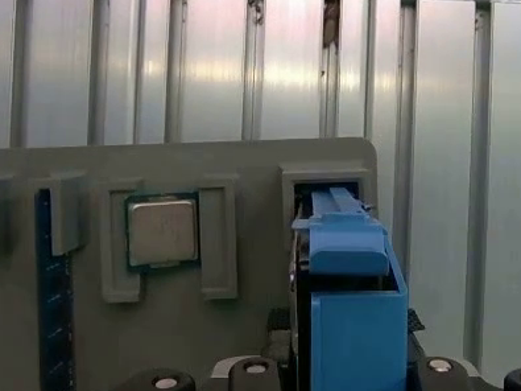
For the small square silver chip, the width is 1.2 inches.
